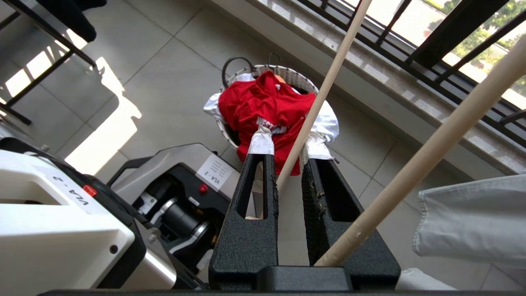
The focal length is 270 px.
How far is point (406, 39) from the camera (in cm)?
94.9
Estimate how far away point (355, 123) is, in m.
1.220
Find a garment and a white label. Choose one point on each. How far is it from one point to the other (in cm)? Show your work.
Garment: at (256, 105), depth ~ 85.2 cm
White label: at (214, 172), depth ~ 93.1 cm
Difference in the image plane ~ 26.4 cm
Depth difference = 93.1 - 85.2 = 7.9 cm
Total distance = sqrt(difference in the image plane**2 + depth difference**2) = sqrt(26.4**2 + 7.9**2) = 27.6 cm
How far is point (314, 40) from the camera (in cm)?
104.1
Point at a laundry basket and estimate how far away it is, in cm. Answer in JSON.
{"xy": [296, 80], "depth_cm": 95.0}
